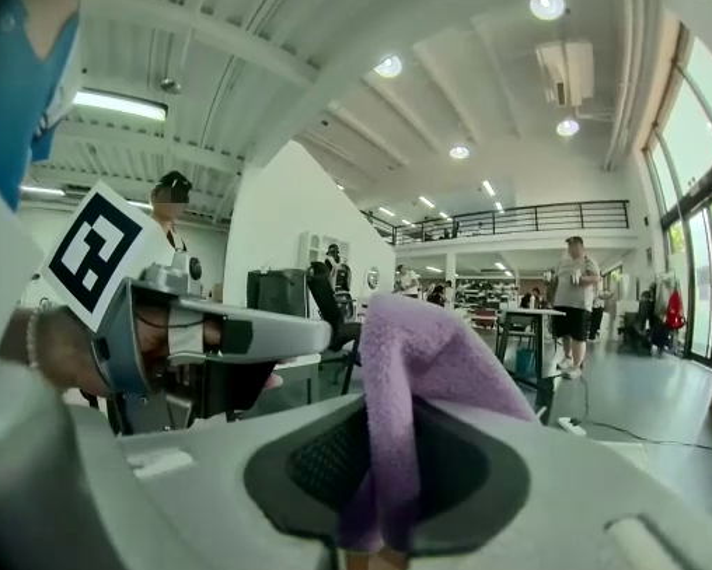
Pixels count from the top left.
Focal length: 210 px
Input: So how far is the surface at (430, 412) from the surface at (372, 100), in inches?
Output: 192.9 in.
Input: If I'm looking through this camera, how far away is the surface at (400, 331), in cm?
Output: 9.1 cm.
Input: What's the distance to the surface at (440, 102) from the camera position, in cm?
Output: 331.3 cm.
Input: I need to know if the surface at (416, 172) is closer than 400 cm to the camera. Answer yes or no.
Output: No.
